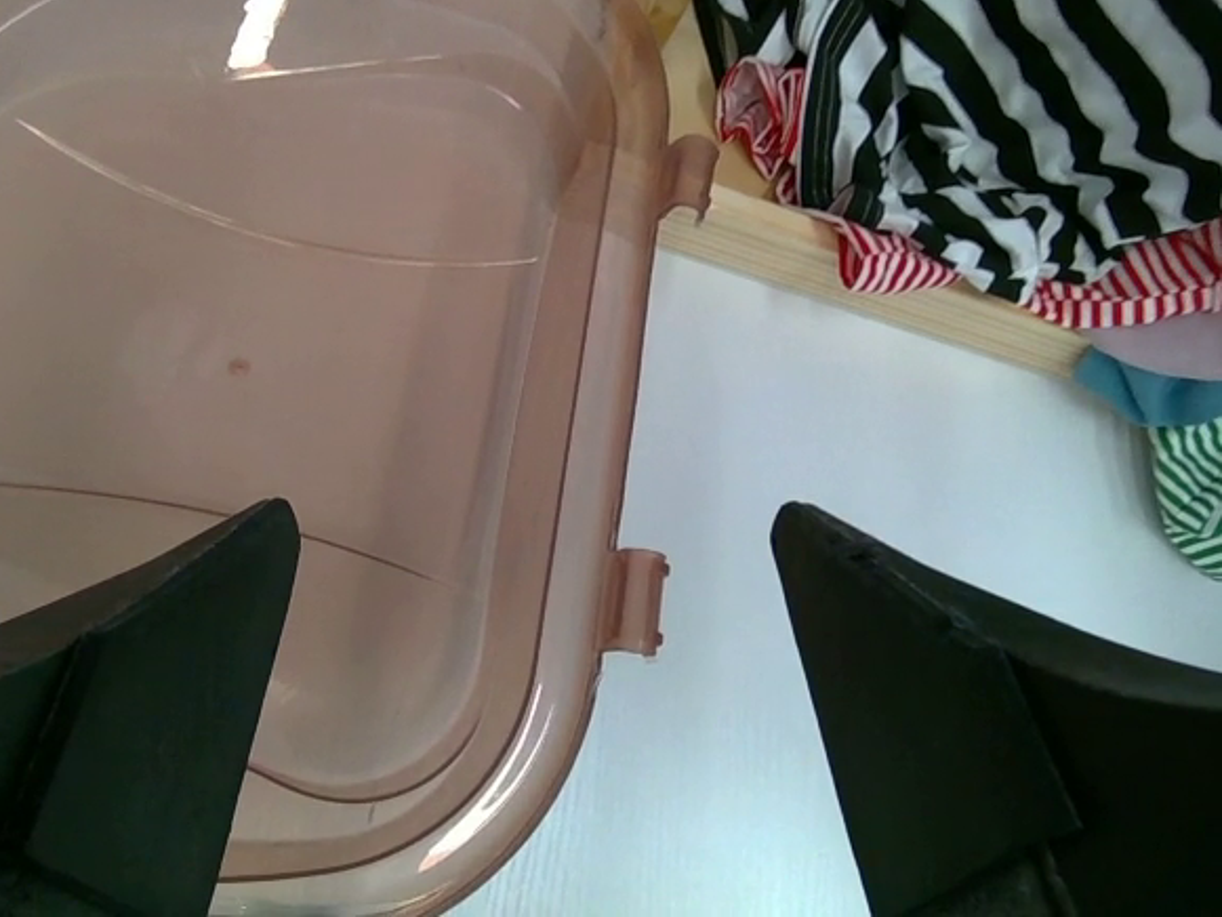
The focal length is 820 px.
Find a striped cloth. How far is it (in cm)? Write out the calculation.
Pixel: (1187, 453)
Opposite edges: (1185, 428), (1185, 556)
Apparent size = 556 − 428 = 128 px
Physical size ≈ 7.8 cm
Distance from the camera = focal length × physical size / apparent size = 820 × 7.8 / 128 = 50.0 cm
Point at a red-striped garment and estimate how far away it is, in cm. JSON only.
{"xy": [1168, 276], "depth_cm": 42.5}
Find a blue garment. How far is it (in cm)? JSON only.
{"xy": [1149, 400], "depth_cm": 46.2}
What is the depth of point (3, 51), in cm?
37.6
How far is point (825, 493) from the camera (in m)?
0.449
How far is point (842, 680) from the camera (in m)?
0.120
